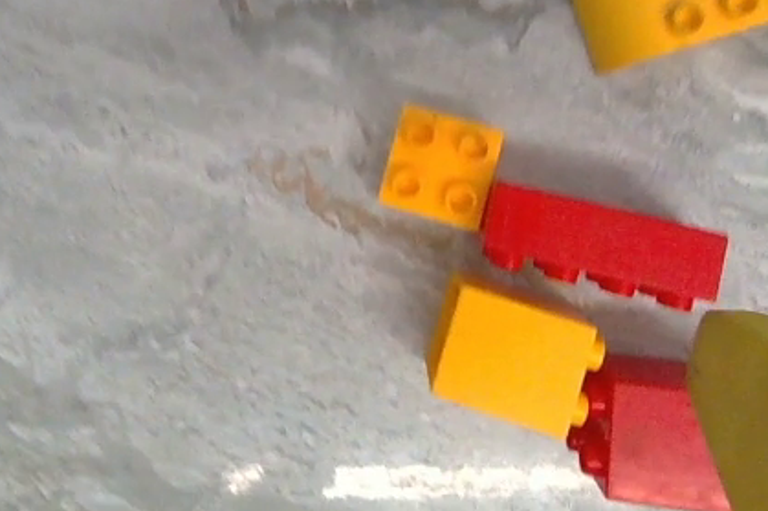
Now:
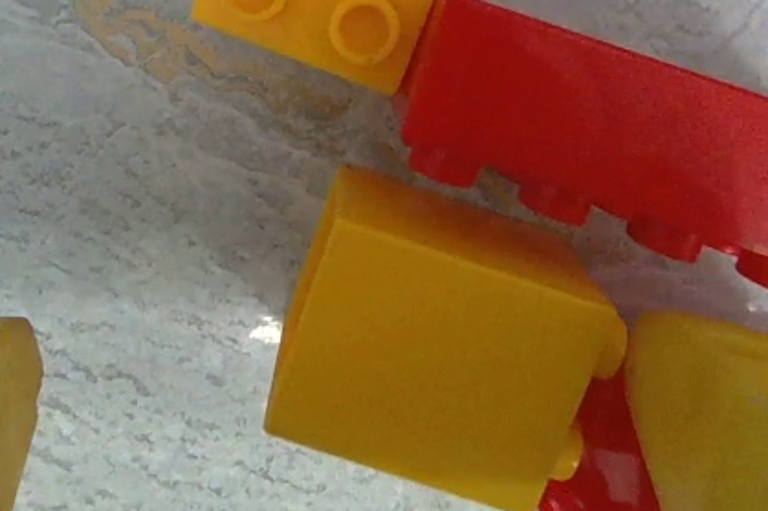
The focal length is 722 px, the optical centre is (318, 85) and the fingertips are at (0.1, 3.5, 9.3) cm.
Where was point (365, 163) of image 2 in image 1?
[466, 269]
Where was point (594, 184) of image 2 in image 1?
[581, 264]
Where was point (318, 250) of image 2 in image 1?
[449, 312]
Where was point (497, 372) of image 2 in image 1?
[542, 359]
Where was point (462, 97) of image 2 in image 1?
[511, 228]
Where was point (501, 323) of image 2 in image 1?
[541, 333]
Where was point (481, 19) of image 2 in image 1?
[514, 192]
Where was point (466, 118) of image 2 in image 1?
[513, 237]
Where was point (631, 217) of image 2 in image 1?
[600, 278]
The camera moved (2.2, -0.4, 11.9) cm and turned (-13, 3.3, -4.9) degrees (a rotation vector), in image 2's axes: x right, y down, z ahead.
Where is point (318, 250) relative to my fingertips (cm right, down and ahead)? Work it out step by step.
Same point in image 1: (449, 312)
Lens distortion: small
Corrected for the turn = (449, 312) rotated by (13, -3.3, 4.9) degrees = (390, 148)
Parallax in y = 148 − 250 = -102 px
Pixels from centre = 148 − 85 = 63 px
Depth = (focal length × move down − pixels from centre × move ahead) ÷ parallax = (722 × (-0.4) − 63 × 11.9) ÷ (-102) = (-288.8 − 749.7) ÷ (-102) = -1038.5 ÷ (-102) = 10.2 cm
Right of the camera = (x − centre x) × depth ÷ focal length = (318 − 318) × 10.2 ÷ 722 = 0.0 cm
Down from the camera = (y − centre y) × depth ÷ focal length = (250 − 85) × 10.2 ÷ 722 = 2.3 cm
From the fingertips = (right, down, depth) − fingertips = (0.0, 2.3, 10.2) − (0.1, 3.5, 9.3) = (-0.1, -1.2, 0.9) cm
Is that point where the fingertips would close? maybe
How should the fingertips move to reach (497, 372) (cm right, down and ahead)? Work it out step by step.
Same point in image 1: (542, 359)
Lens distortion: small
Corrected for the turn = (542, 359) rotated by (13, -3.3, 4.9) degrees = (470, 196)
Parallax in y = 196 − 372 = -176 px
Pixels from centre = 196 − 85 = 111 px
Depth = (focal length × move down − pixels from centre × move ahead) ÷ parallax = (722 × (-0.4) − 111 × 11.9) ÷ (-176) = (-288.8 − 1320.9) ÷ (-176) = -1609.7 ÷ (-176) = 9.1 cm
Right of the camera = (x − centre x) × depth ÷ focal length = (497 − 318) × 9.1 ÷ 722 = 2.3 cm
Down from the camera = (y − centre y) × depth ÷ focal length = (372 − 85) × 9.1 ÷ 722 = 3.6 cm
From the fingertips = (right, down, depth) − fingertips = (2.3, 3.6, 9.1) − (0.1, 3.5, 9.3) = (2.2, 0.1, -0.2) cm
Is that point where the fingertips would close? maybe
